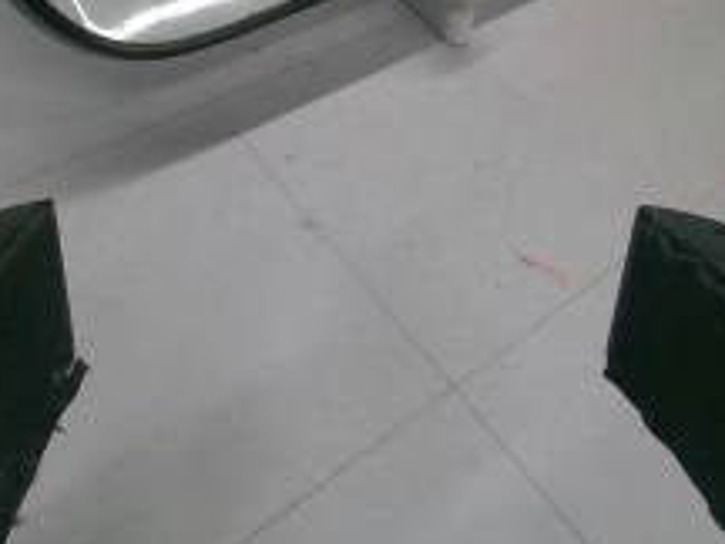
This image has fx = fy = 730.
camera-to-spot at pixel (x=485, y=41) distance	0.222 m
depth of the spot at pixel (x=535, y=75)	0.220 m
the spot at pixel (x=672, y=538) camera depth	0.152 m
closest between the spot at pixel (x=263, y=360) and the spot at pixel (x=532, y=119)	the spot at pixel (x=263, y=360)
farther one between the spot at pixel (x=394, y=99) and the spot at pixel (x=676, y=387)	the spot at pixel (x=394, y=99)
